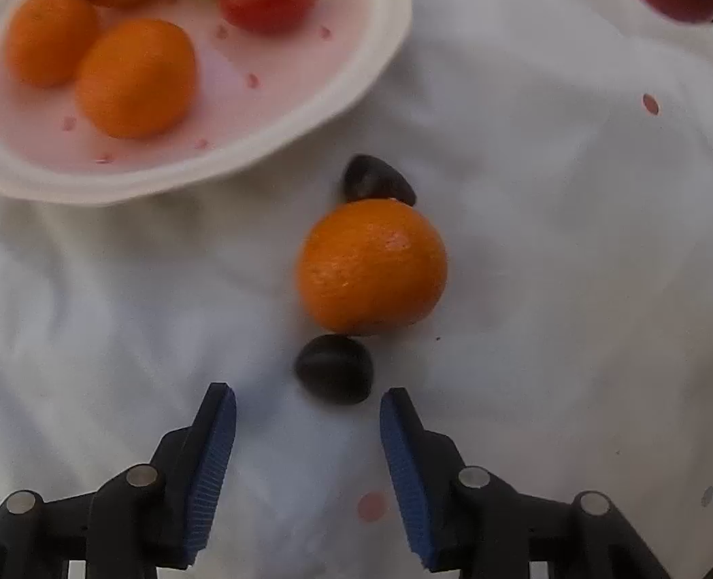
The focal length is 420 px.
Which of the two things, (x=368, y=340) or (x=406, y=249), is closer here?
(x=406, y=249)

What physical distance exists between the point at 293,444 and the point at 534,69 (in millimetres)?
169

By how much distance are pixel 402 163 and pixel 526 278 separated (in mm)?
59

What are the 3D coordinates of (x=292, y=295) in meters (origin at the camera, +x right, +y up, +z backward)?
(-0.020, -0.002, -0.131)

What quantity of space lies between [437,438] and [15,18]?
0.206 meters

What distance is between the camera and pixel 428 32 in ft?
0.478

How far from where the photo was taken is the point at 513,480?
0.410 feet

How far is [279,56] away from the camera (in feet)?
0.473

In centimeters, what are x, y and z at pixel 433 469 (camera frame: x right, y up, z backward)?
(1.7, -3.8, -8.2)

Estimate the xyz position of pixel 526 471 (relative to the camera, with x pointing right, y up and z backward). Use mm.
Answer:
(60, -61, -126)

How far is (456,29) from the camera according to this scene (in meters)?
0.146

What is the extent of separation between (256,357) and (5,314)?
0.302 ft

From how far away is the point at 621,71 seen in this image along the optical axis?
151 millimetres

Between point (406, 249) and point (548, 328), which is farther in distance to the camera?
point (548, 328)

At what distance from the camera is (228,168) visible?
0.347 feet

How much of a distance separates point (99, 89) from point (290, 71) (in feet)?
0.233

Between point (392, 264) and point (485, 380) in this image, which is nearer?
point (392, 264)

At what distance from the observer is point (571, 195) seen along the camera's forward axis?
142mm

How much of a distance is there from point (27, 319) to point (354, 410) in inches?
4.47

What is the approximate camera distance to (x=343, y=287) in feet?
0.353

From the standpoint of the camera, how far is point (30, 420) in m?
0.104
